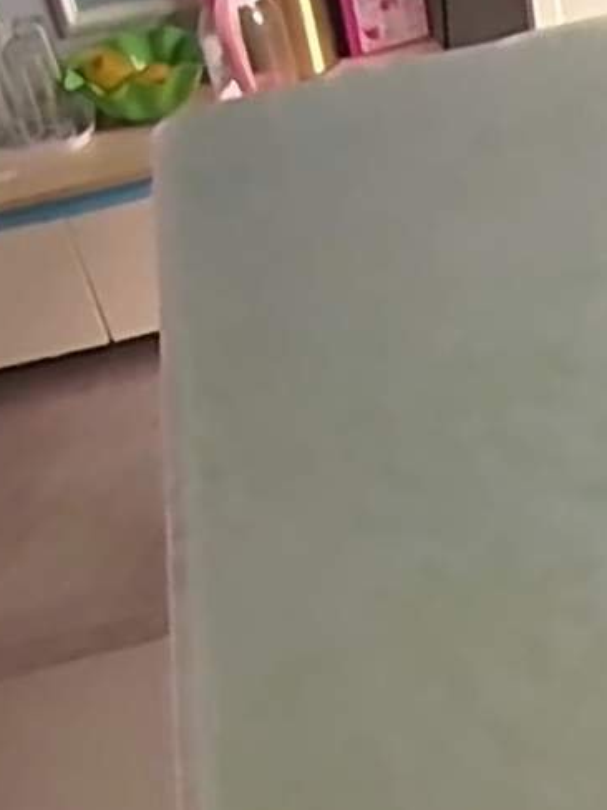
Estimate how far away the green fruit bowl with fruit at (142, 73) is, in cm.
164.9
